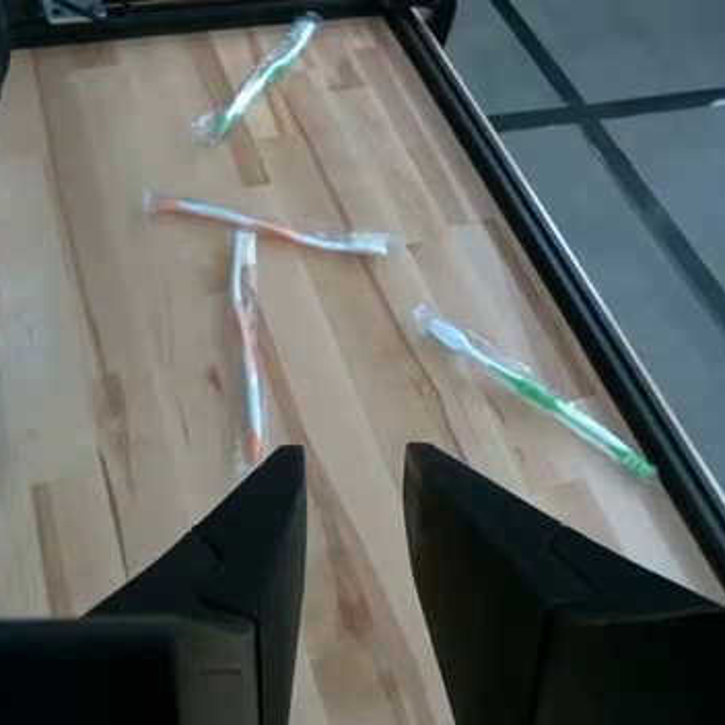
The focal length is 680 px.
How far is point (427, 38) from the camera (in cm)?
65.5
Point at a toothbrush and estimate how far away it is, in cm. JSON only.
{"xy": [515, 377], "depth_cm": 47.5}
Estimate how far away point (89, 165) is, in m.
0.540
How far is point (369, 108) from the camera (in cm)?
61.7
